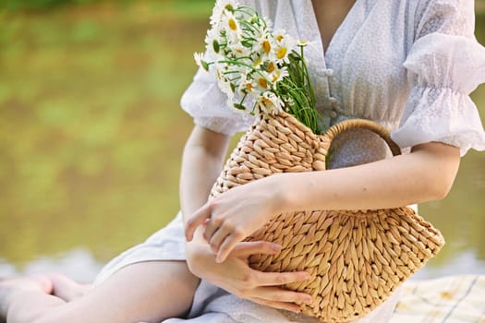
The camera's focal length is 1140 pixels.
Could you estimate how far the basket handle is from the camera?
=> Approximately 1.68m
